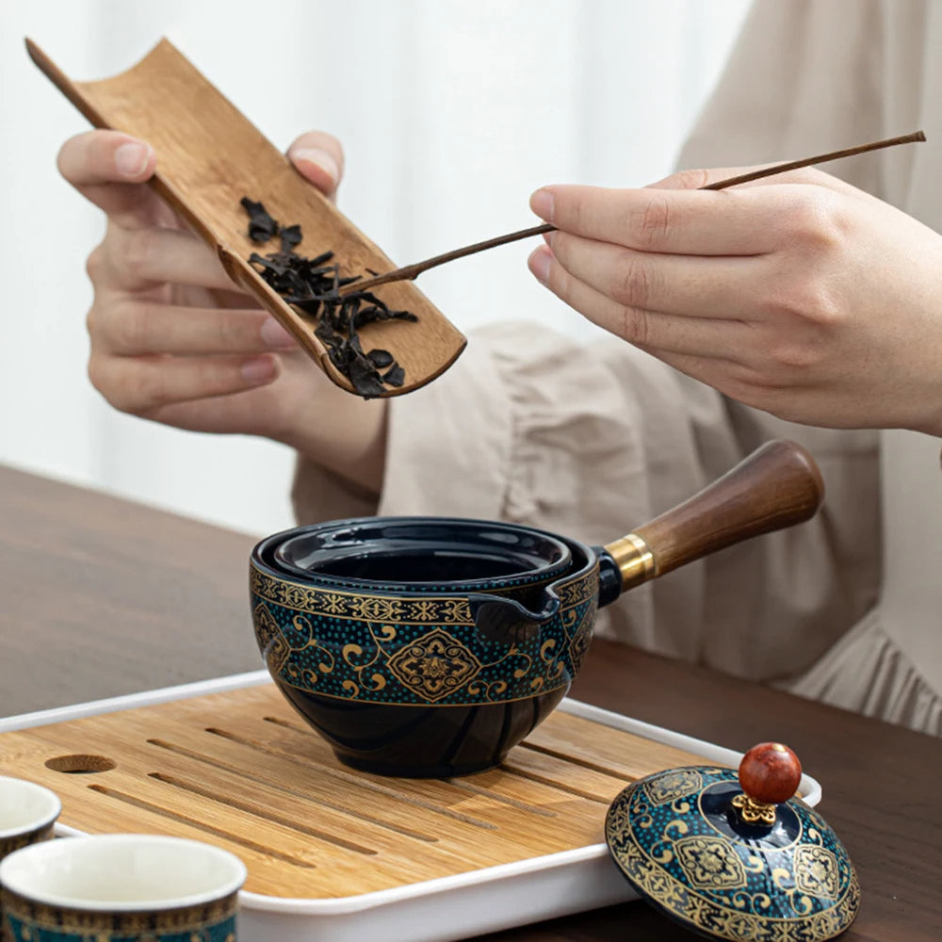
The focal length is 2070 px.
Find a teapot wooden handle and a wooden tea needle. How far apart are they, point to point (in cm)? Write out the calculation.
Teapot wooden handle: at (725, 513), depth ≈ 61.3 cm
Wooden tea needle: at (538, 230), depth ≈ 60.3 cm
Offset across the image ≈ 10.0 cm
Depth offset = 61.3 − 60.3 = 1.0 cm
Distance = √(offset across the image² + depth offset²) = √(10.0² + 1.0²) = 10.0 cm
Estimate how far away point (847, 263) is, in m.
0.565
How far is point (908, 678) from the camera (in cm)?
80.0
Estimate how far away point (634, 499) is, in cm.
81.8
